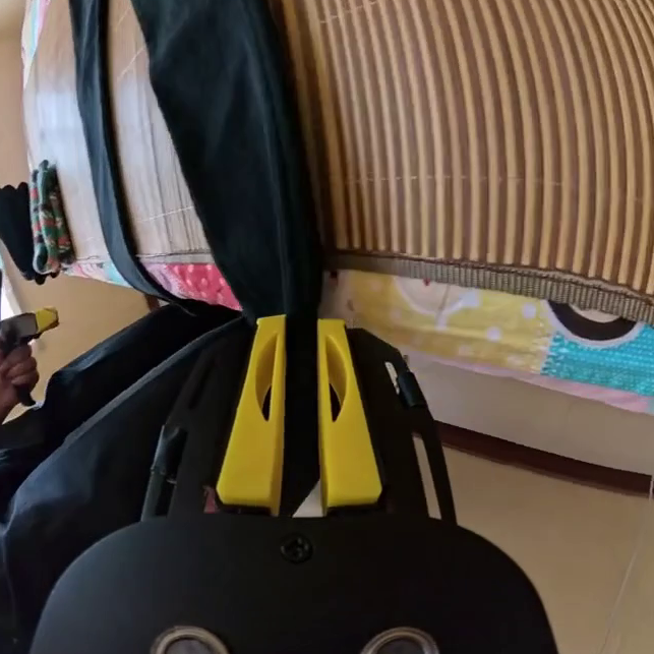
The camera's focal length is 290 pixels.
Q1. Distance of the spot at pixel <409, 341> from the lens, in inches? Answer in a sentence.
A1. In this image, the depth of the spot at pixel <409, 341> is roughly 8.3 in.

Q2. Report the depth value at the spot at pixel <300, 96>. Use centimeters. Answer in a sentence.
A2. From where the picture was taken, the spot at pixel <300, 96> is about 15.8 cm away.

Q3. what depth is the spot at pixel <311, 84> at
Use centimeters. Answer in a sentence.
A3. From the viewpoint of this photo, the spot at pixel <311, 84> is 15.0 cm away.

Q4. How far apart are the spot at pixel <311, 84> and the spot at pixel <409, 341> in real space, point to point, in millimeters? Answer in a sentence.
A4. The estimated distance from the spot at pixel <409, 341> to the spot at pixel <311, 84> is 192 mm.

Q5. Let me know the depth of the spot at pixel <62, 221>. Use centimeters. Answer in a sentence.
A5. Seen from the camera, the spot at pixel <62, 221> lies at a depth of 57.7 cm.

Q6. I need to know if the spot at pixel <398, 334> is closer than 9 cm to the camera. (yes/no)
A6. No.

